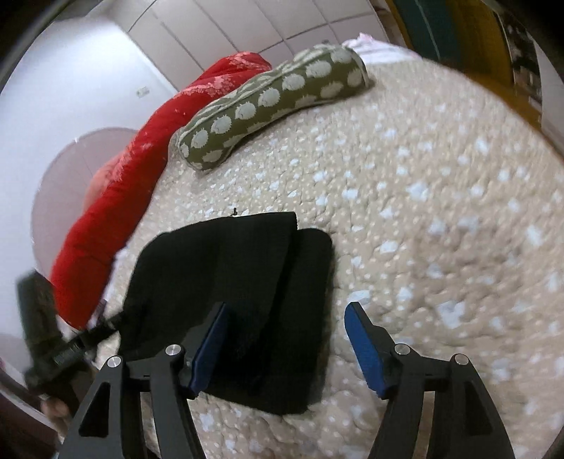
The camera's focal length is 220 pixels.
(1) Give a pixel on an olive bolster pillow, and its distance along the optical axis in cm. Write "skip" for anything that's not in the picture.
Solution: column 271, row 102, 31 cm
(2) distance camera the spot at pixel column 167, row 170
Roughly is fine.
Solution: about 55 cm
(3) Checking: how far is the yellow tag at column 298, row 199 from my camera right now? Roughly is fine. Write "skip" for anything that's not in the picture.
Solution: skip
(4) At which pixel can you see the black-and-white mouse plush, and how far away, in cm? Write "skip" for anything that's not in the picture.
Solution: skip
